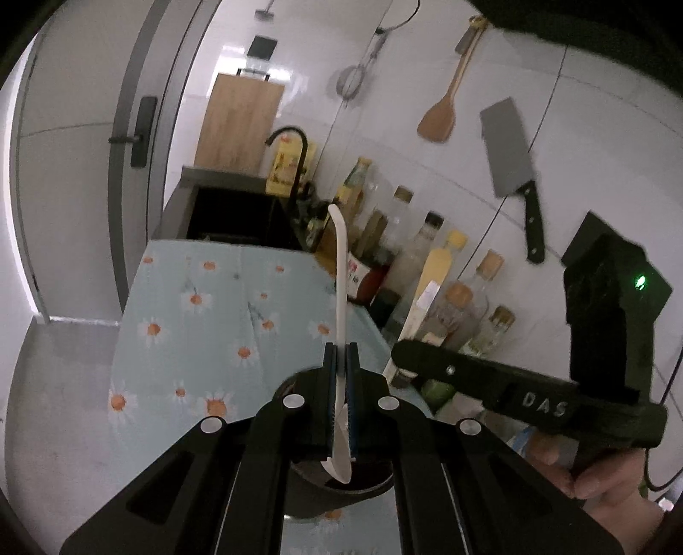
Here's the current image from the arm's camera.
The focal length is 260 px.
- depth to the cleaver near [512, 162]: 0.33 metres
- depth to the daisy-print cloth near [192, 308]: 0.39 metres
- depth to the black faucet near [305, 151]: 0.80 metres
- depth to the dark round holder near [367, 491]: 0.13 metres
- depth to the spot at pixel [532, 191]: 0.30 metres
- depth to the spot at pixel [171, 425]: 0.23 metres
